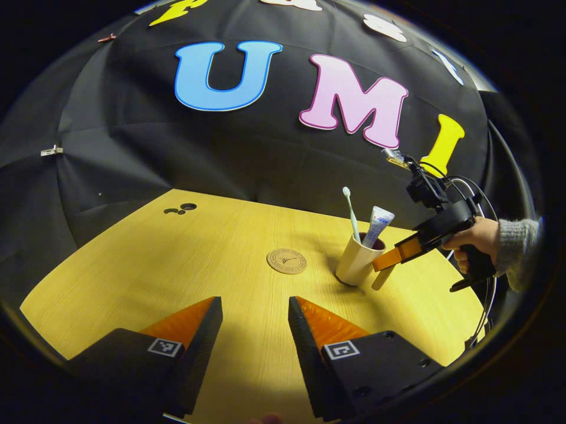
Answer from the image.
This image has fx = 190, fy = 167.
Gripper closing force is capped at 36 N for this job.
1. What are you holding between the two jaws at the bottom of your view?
Nothing, the jaws are empty.
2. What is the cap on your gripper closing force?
The closing force is capped at 36 N.
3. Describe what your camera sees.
A light wooden table holds a round coaster and a cup with a toothbrush and a tube in it, while a hand-held gripper reaches in from the right and colourful letters hang on a black cloth behind.
4. Which is closer to the camera if you compare the point at column 238, row 269 and the point at column 305, row 103?
the point at column 238, row 269
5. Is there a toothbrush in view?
Yes, a toothbrush is standing in a cup on the table.
6. Give the depth of the counter located at column 165, row 265 relative to the camera. I need it in cm.
30 centimeters
7. How far off is the black cloth wall located at column 165, row 147 from whoever took this picture? I need it in cm.
52 centimeters
